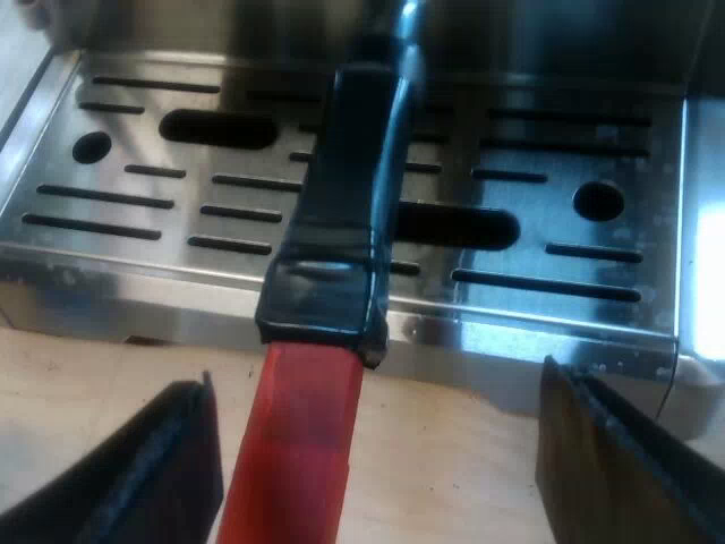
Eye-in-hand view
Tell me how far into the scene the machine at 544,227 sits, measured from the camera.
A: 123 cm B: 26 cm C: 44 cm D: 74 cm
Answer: B: 26 cm
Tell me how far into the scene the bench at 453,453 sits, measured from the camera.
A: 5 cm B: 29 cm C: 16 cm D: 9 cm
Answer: B: 29 cm
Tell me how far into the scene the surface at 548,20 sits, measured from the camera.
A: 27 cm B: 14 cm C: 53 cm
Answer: A: 27 cm
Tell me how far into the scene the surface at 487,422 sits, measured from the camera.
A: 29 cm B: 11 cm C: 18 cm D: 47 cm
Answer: A: 29 cm
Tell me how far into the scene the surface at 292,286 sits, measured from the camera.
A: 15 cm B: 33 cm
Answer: A: 15 cm
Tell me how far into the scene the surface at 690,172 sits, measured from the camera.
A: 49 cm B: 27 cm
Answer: B: 27 cm
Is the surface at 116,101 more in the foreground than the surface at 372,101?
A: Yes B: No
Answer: B: No
